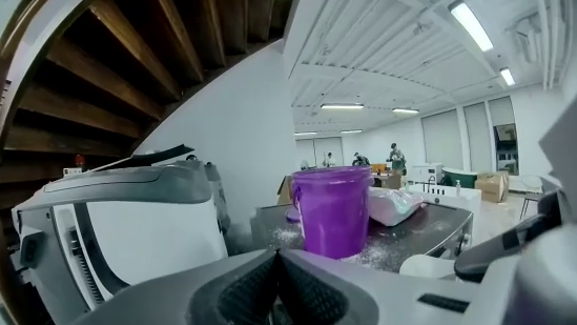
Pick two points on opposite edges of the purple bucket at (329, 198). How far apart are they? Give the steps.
Physical span ≈ 12.4 cm
Edge pixels: (300, 214), (367, 211)
Span in pixels = √((367 - 300)² + (214 - 211)²) = 67 px
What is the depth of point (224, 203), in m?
1.23
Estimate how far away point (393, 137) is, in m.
4.53
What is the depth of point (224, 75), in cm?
143.1
